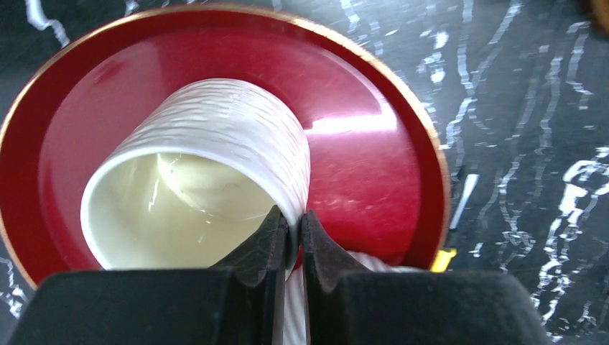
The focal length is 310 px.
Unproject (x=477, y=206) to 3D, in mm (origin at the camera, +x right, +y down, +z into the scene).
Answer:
(145, 25, 250)

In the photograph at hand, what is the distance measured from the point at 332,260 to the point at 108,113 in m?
0.18

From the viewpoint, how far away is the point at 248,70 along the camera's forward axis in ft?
0.62

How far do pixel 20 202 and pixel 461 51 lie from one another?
30.2 centimetres

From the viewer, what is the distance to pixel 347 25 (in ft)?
0.60

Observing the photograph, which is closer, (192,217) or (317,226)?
(317,226)

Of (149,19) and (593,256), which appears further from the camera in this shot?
(593,256)

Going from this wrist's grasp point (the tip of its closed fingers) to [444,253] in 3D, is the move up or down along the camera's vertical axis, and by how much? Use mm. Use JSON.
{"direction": "down", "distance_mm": 45}

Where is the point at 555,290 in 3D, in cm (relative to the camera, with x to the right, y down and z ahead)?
(25.5, 11.4, 30.5)

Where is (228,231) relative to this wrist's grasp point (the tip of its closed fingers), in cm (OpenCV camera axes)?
(-4.2, 1.8, 4.6)

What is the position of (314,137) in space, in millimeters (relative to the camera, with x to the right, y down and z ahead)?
(11, -26, 211)

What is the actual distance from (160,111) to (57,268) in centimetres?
18.2

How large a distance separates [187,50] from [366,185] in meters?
0.15

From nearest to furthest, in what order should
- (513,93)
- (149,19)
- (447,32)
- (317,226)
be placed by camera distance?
1. (317,226)
2. (149,19)
3. (447,32)
4. (513,93)

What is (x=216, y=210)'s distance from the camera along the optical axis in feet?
0.65

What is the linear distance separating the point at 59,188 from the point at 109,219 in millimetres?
110

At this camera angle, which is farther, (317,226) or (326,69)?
(326,69)

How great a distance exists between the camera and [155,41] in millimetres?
177

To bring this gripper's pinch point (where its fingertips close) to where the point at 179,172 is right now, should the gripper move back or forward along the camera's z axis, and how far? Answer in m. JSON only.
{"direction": "forward", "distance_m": 0.036}

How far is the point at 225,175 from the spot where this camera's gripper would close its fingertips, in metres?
0.06

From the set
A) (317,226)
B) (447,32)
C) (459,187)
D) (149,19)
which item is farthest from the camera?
(459,187)

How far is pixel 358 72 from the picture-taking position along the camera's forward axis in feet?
0.61

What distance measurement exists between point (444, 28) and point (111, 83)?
0.672ft

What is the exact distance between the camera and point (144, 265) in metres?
0.15

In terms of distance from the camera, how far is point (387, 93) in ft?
0.62

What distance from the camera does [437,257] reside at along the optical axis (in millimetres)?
237

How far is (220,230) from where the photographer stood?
0.641 ft
